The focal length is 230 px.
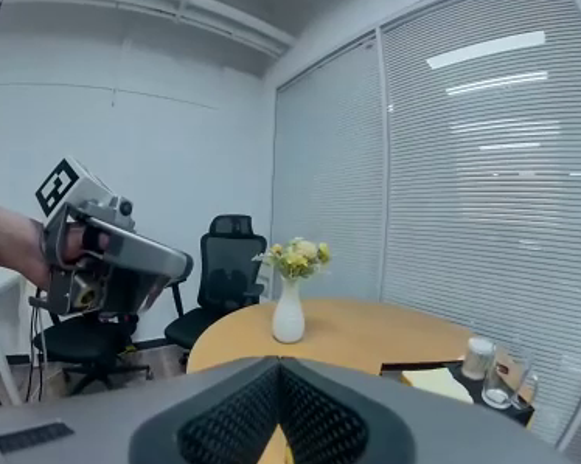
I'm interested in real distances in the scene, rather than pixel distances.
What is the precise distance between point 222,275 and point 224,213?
2.070ft

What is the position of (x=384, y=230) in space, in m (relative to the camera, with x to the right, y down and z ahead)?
(0.510, -0.011, 1.227)

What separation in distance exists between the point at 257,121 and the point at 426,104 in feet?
5.303

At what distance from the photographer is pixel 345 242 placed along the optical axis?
1.451m

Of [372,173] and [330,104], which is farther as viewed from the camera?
[330,104]

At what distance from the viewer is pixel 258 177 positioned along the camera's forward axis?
2215 mm

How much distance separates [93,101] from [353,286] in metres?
2.347

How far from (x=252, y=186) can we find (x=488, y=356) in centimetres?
208.9

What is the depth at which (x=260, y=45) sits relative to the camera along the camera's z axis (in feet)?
6.071

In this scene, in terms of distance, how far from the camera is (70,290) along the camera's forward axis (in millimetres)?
170

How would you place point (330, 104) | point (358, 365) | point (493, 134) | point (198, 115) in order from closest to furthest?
1. point (358, 365)
2. point (493, 134)
3. point (330, 104)
4. point (198, 115)

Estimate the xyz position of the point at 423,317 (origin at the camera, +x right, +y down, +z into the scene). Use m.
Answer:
(0.587, 0.371, 0.917)

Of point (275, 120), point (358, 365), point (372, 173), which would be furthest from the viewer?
point (275, 120)

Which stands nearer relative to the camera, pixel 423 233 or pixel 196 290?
pixel 423 233

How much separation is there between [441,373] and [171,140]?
2.164 m

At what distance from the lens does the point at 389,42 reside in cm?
115.9

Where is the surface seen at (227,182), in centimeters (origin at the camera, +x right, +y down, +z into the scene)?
(-56.4, -45.1, 204.9)

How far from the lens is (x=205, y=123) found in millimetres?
1917

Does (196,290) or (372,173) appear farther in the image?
(196,290)

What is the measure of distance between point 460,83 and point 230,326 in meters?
1.466

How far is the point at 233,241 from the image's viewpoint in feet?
5.515

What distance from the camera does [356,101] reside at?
1.386 metres

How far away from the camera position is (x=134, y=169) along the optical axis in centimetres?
160.5
